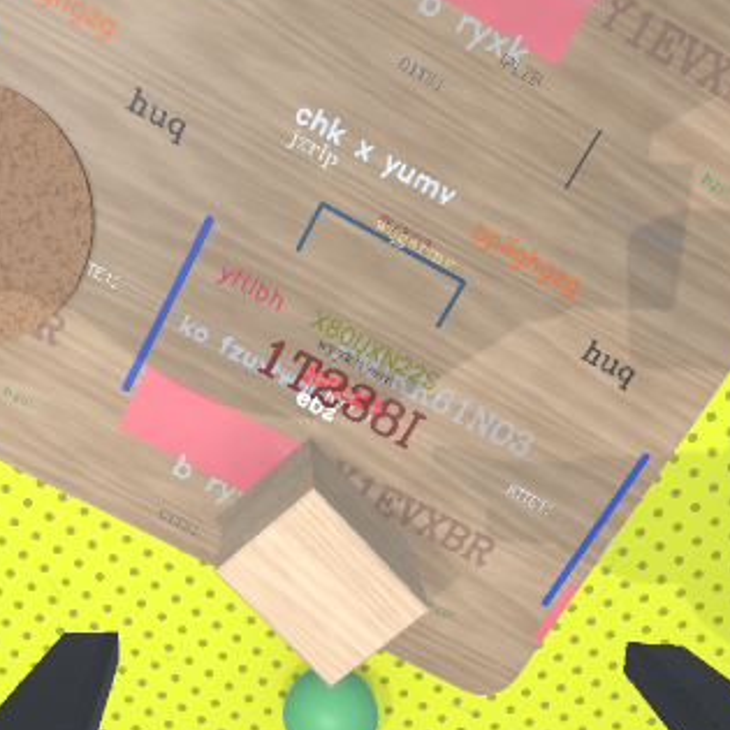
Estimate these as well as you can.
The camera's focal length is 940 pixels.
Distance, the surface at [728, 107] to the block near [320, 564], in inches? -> Estimated: 8.7 inches.
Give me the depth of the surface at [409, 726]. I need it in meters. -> I'd estimate 0.410 meters.
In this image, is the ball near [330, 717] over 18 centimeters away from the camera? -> yes
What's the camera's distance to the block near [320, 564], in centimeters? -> Estimated at 32.2 centimeters.
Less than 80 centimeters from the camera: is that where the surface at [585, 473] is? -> yes
